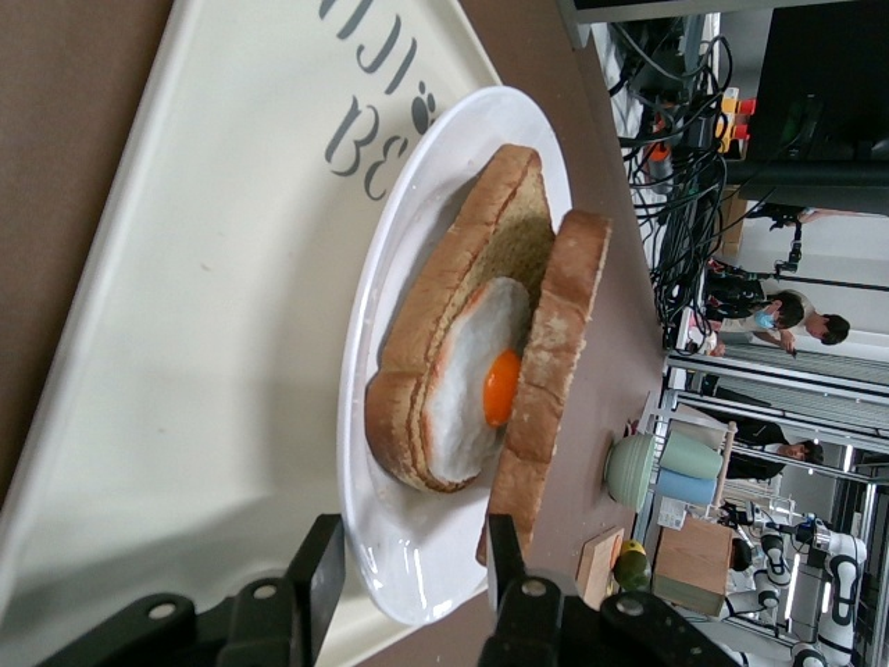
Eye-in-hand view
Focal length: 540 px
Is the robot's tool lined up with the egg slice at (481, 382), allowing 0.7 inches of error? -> Nope
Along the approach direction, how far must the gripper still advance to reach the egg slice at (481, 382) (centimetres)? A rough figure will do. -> 6 centimetres
